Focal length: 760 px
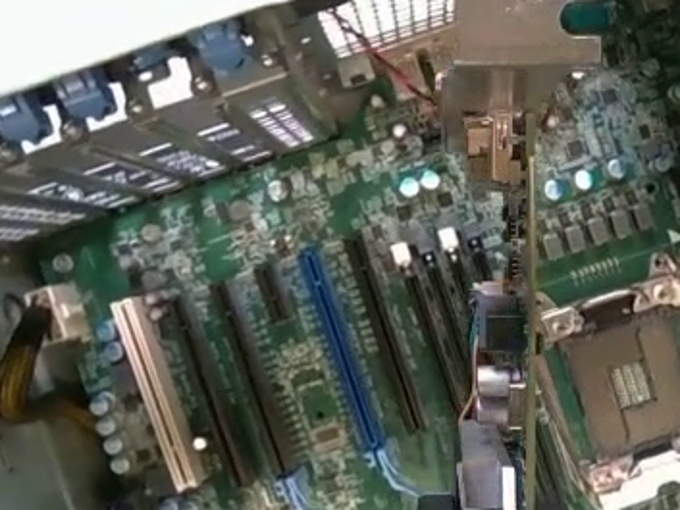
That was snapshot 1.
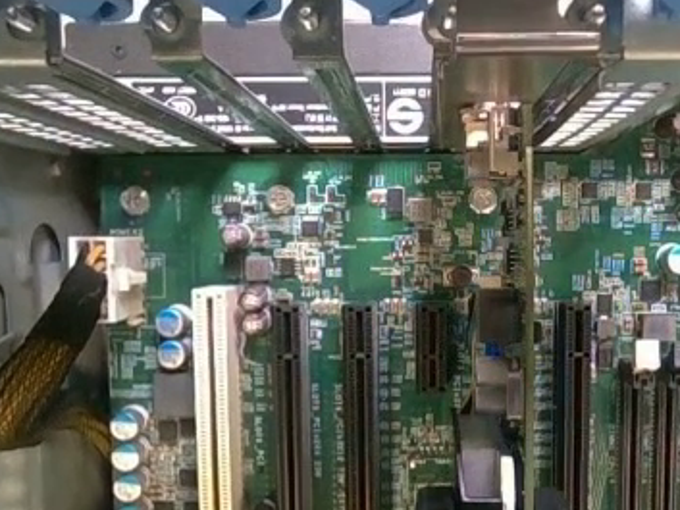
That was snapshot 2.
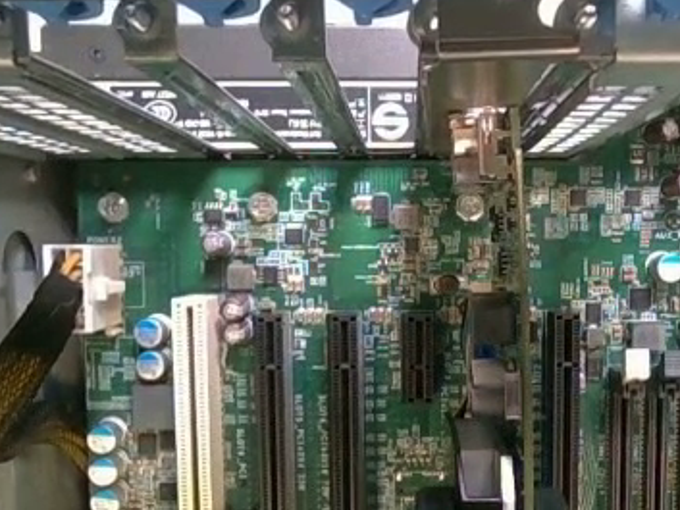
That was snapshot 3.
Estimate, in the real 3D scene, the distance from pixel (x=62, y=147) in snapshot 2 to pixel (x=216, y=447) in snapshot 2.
9 cm
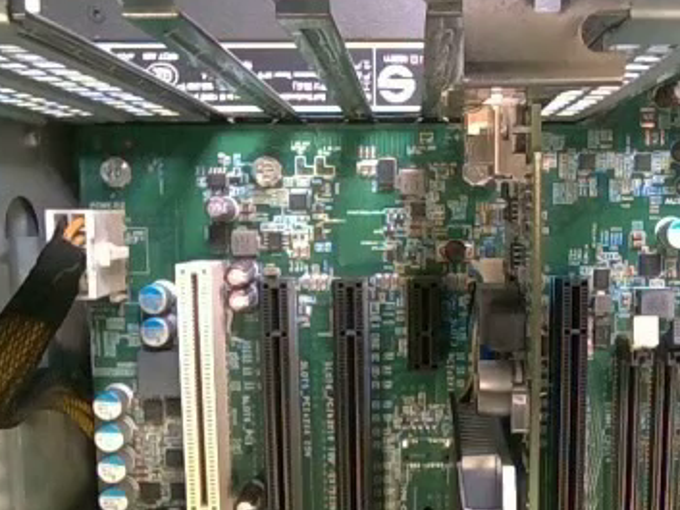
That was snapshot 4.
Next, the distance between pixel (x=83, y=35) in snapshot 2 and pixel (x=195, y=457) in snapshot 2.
14 cm
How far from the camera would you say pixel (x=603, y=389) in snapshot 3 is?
21 cm
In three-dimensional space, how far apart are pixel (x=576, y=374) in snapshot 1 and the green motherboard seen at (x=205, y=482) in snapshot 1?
17 cm
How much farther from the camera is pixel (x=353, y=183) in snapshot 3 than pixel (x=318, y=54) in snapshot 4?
8 cm
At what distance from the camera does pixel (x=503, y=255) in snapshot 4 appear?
21 cm
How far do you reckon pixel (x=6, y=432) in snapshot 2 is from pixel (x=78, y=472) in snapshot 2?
7 cm
